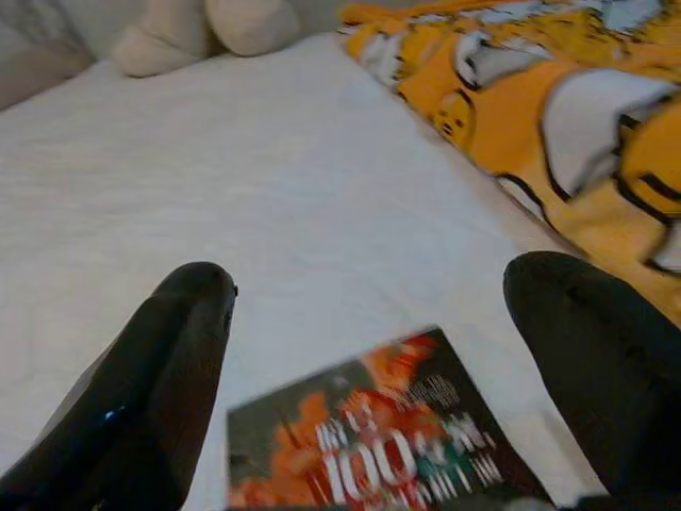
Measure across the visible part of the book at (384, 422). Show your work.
Real size ≈ 14.4 cm
Edges: (228, 437), (490, 413)
Apparent size = √((490 - 228)² + (437 - 413)²) = 263 px
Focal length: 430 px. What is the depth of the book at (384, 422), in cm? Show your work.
Distance from the camera = focal length · real size / apparent size = 430 · 14.4 / 263 = 23.5 cm
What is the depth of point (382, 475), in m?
0.200
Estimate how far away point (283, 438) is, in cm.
23.2
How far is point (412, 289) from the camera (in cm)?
31.7
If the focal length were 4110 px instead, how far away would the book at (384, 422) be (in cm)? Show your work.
Distance from the camera = focal length · real size / apparent size = 4110 · 14.4 / 263 = 225.0 cm
